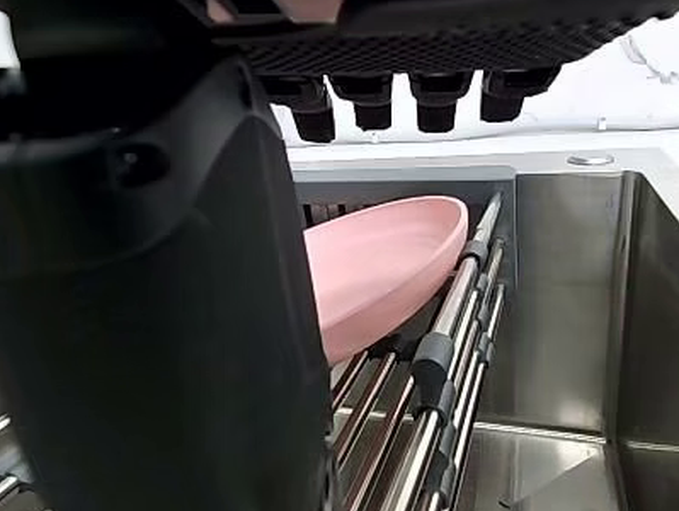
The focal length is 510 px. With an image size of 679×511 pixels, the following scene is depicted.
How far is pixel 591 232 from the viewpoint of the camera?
12.40 inches

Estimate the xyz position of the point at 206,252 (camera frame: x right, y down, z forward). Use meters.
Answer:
(-0.015, 0.000, 0.059)

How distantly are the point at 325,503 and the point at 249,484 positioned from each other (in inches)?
0.96

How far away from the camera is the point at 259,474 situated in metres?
0.072

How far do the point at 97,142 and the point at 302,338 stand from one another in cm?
3.7

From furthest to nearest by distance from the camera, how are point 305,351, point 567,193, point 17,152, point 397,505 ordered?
point 567,193 → point 397,505 → point 305,351 → point 17,152

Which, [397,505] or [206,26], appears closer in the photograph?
[206,26]

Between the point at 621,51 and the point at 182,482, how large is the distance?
0.466 m

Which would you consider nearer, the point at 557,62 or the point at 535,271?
the point at 557,62

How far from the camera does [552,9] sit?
0.059m

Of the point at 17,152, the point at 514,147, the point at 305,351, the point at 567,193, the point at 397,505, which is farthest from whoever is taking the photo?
the point at 514,147

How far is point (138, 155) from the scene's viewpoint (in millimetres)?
53

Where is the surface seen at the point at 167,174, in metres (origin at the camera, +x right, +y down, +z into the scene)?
(-0.017, -0.008, 0.054)

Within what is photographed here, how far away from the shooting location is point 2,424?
1.011 ft

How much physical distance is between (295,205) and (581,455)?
0.373 metres

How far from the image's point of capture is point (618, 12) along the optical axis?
0.059 meters

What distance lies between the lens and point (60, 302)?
5.5cm

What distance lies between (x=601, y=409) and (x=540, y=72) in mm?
342

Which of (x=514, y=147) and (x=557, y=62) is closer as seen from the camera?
(x=557, y=62)

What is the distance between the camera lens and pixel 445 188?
333mm

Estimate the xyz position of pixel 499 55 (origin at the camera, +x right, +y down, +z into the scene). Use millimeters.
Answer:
(25, -31, 75)

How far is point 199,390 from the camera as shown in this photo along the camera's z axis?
0.062m

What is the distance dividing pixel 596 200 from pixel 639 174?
1.14 inches
